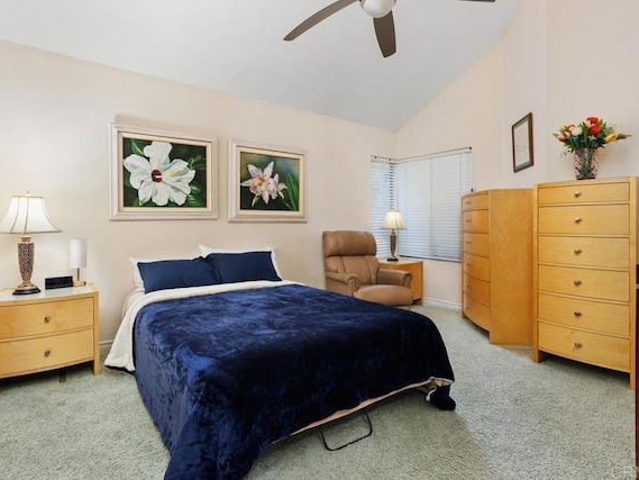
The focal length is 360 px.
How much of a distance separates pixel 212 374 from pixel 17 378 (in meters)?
2.20

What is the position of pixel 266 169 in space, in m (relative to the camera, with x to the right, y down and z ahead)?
(-0.62, -0.83, 4.16)

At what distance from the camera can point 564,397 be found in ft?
8.02

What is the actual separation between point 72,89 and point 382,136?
383cm

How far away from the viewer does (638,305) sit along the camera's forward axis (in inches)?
40.4

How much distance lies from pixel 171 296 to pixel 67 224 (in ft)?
3.94

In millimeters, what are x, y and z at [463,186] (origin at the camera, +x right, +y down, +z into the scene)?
(1879, -708, 4722)

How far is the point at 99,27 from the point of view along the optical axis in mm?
2794

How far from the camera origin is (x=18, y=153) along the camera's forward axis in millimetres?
2788

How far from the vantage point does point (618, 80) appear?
2930 mm

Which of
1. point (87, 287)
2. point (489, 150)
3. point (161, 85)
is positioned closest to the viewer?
point (87, 287)

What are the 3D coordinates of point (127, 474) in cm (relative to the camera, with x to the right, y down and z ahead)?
(-90, 109, 164)

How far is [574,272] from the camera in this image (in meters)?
2.83

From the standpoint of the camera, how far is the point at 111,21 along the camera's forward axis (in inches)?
109

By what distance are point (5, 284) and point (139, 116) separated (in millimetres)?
1818

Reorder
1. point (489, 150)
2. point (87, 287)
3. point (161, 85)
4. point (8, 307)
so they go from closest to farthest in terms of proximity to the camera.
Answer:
point (8, 307), point (87, 287), point (161, 85), point (489, 150)

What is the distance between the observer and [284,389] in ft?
5.50

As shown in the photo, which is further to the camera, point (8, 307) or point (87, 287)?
point (87, 287)

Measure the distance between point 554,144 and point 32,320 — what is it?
15.1 feet

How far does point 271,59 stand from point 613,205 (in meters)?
3.19

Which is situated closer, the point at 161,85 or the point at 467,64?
the point at 161,85

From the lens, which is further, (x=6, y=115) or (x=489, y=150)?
(x=489, y=150)

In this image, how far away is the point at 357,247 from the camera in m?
4.70
